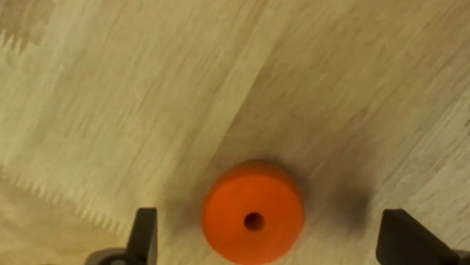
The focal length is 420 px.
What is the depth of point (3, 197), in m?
0.172
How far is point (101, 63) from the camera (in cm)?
15.5
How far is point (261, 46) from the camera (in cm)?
15.1
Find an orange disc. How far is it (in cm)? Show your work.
Location: (252, 206)
Opposite edges: (202, 213), (303, 213)
Size in the image = 303 − 202 = 101 px
Real size ≈ 3.6 cm
Distance from the camera = focal length × real size ÷ size in the image = 420 × 3.6 ÷ 101 = 15.0 cm
